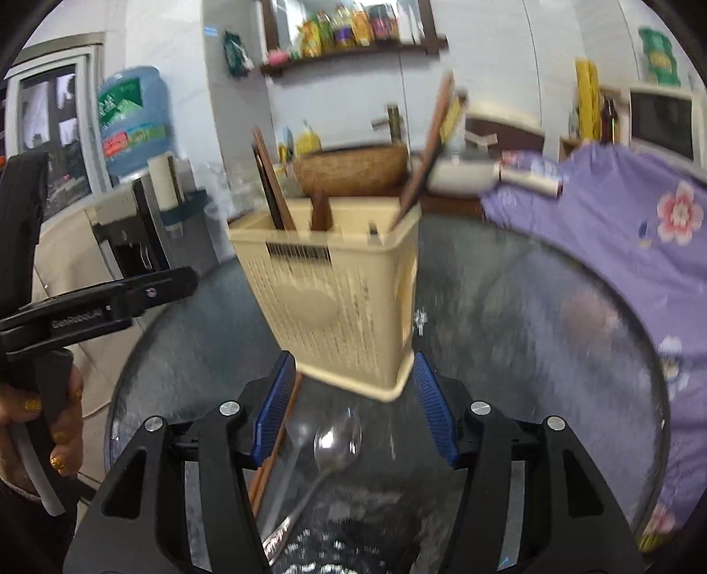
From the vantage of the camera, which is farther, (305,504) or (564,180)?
(564,180)

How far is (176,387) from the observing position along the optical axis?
26.5 cm

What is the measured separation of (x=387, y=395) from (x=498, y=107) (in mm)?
945

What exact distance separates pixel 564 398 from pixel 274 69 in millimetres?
1317

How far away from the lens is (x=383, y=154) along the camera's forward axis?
2.293ft

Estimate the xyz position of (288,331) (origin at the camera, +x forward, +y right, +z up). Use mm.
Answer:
(240, -59, -42)

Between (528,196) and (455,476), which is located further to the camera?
(528,196)

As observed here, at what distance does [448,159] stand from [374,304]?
2.009ft

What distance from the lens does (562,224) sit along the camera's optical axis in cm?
49.8

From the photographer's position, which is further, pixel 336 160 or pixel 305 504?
pixel 336 160

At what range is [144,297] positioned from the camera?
111mm

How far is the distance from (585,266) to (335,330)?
1.495ft

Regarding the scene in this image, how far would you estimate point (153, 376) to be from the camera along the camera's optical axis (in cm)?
28.1

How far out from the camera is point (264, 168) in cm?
23.2

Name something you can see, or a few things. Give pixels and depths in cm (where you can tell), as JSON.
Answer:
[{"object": "cloth", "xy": [619, 229]}, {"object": "holder", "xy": [340, 300], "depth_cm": 17.9}]

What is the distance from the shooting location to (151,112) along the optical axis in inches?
22.76

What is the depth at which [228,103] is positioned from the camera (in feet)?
2.422

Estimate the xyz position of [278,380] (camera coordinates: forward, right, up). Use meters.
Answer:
(0.089, -0.026, -0.034)
